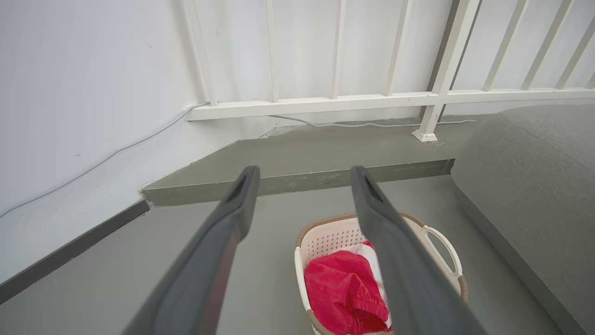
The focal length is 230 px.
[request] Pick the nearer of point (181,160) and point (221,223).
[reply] point (221,223)
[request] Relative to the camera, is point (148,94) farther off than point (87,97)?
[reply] yes
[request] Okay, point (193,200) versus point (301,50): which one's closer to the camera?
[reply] point (193,200)
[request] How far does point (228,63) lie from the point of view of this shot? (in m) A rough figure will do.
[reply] 0.74 m
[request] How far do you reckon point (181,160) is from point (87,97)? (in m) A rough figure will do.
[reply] 0.30 m
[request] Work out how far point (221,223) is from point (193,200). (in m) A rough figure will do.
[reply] 0.72 m
